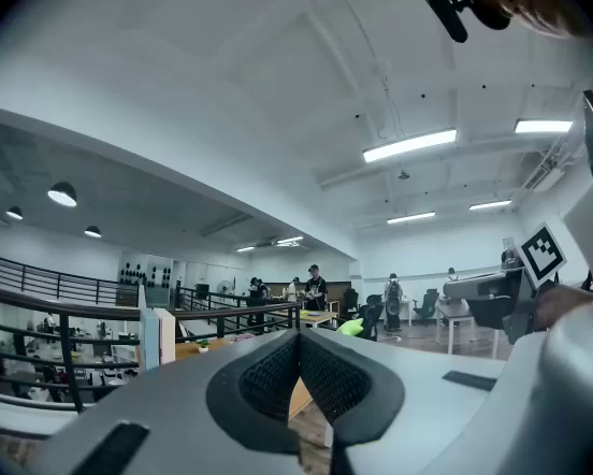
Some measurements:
Seen from the camera, point (237,146) lies at a depth of 1.7m.
Point (343,242) has a depth from the camera of 4.1m.
Between point (381,272) and point (414,188), the nearer to the camera turns out to be point (414,188).
The depth at point (436,256) is 3.8m.
